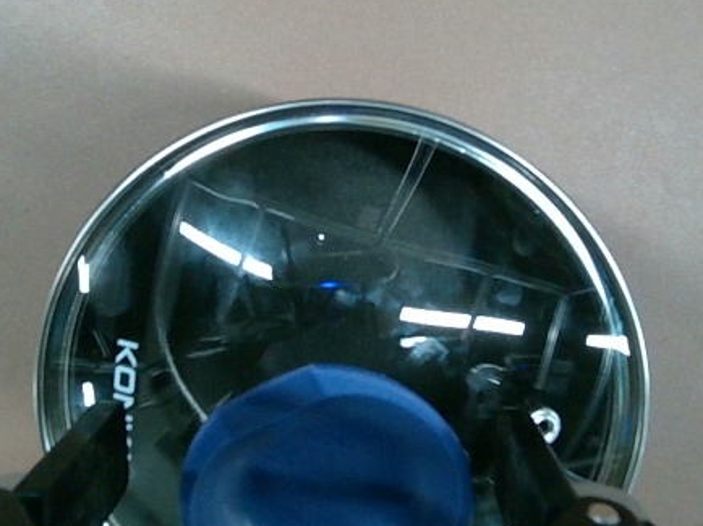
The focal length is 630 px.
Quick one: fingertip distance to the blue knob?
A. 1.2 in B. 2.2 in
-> A
